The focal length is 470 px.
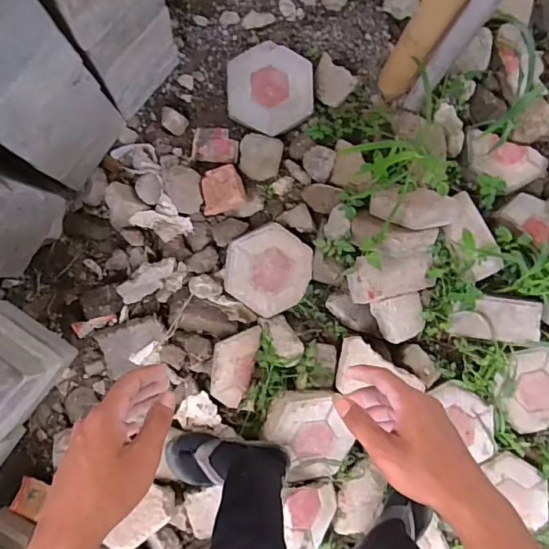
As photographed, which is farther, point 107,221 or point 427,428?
point 107,221

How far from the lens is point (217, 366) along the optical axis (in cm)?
109.5

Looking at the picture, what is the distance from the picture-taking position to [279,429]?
3.440 ft

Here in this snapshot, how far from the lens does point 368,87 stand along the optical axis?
1.173 metres

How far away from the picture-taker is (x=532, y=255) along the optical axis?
3.517 feet

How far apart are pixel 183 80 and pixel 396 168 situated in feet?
1.836

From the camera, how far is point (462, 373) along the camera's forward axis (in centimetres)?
113.3

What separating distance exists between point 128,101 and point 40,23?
0.378m

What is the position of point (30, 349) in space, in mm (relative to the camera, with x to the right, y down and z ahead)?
(-460, 142, 886)

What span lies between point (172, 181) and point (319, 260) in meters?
0.386

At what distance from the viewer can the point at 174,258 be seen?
3.610 ft

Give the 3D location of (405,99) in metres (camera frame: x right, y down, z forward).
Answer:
(0.324, -0.431, 1.158)

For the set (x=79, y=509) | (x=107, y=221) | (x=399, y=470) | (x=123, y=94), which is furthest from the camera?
(x=107, y=221)

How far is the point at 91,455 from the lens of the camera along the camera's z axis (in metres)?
0.333

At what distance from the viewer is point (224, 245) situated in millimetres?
1129

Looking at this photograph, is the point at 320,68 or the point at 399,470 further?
the point at 320,68

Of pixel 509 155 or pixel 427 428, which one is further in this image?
pixel 509 155

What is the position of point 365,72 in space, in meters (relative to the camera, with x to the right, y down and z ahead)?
(0.226, -0.499, 1.162)

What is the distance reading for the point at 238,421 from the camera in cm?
109.2

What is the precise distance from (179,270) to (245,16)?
64.9 centimetres

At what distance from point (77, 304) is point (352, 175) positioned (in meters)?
0.707

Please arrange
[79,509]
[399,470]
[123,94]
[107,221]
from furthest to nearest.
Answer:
[107,221], [123,94], [399,470], [79,509]

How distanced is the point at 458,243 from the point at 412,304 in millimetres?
177
